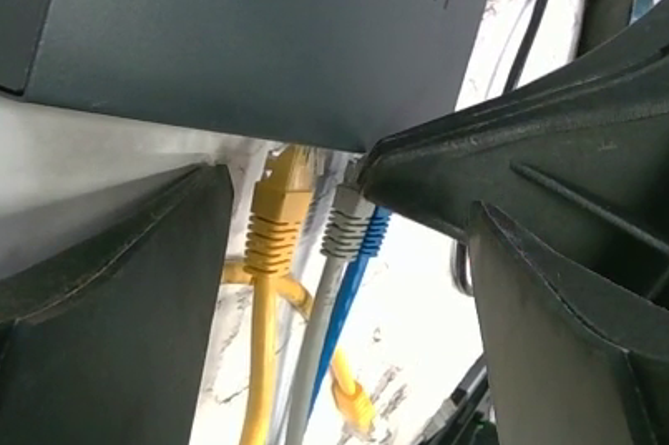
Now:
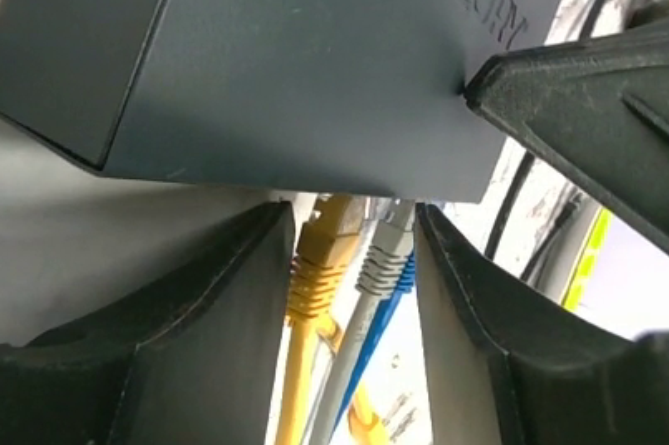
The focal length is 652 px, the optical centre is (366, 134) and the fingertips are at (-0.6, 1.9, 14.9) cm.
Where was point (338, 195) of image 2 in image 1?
[284, 150]
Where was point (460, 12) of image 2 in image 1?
out of view
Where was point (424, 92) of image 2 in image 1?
[361, 39]
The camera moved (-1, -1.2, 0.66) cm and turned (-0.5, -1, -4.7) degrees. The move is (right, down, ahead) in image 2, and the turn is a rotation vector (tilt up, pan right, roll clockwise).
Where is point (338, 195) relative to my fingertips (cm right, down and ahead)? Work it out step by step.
Match in image 1: (284, 150)
Lens distortion: small
With the camera's turn undone = (284, 150) rotated by (0.5, 1, 4.7) degrees = (295, 138)
Shift in y = 138 - 195 = -57 px
Pixels from centre = 138 - 134 = 4 px
Depth = (focal length * move down - pixels from centre * move ahead) / shift = (652 * (-1.2) - 4 * 0.66) / (-57) = (-782.4 - 2.64) / (-57) = -785.04 / (-57) = 13.8 cm
Right of the camera = (x - centre x) * depth / focal length = (338 - 366) * 13.8 / 652 = -0.6 cm
Down from the camera = (y - centre y) * depth / focal length = (195 - 134) * 13.8 / 652 = 1.3 cm
From the fingertips = (right, down, depth) - fingertips = (-0.6, 1.3, 13.8) - (-0.6, 1.9, 14.9) = (0.0, -0.6, -1.1) cm
If I closed now, would that point be between the fingertips? maybe
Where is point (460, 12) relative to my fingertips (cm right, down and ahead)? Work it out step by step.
Match in image 1: out of view, so can't triangulate
Estimated depth ≈ 13.6 cm
Right of the camera = (x - centre x) * depth / focal length = (460 - 366) * 13.6 / 652 = 2.0 cm
Down from the camera = (y - centre y) * depth / focal length = (12 - 134) * 13.6 / 652 = -2.5 cm
From the fingertips = (right, down, depth) - fingertips = (2.0, -2.5, 13.6) - (-0.6, 1.9, 14.9) = (2.6, -4.4, -1.3) cm
If I closed now, would that point be between the fingertips? no
